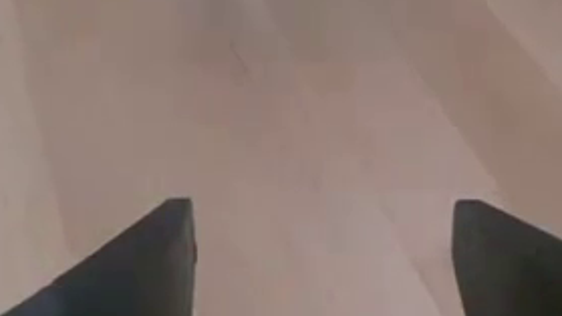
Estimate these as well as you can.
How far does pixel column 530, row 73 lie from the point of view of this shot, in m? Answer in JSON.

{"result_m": 0.30}

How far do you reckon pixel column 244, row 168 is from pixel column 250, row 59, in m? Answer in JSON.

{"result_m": 0.06}

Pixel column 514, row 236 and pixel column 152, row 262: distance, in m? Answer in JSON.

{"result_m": 0.05}

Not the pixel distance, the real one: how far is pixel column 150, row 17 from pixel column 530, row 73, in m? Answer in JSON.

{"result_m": 0.20}

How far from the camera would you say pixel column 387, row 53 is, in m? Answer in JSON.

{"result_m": 0.32}

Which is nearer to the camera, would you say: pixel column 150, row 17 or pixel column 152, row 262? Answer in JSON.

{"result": "pixel column 152, row 262"}

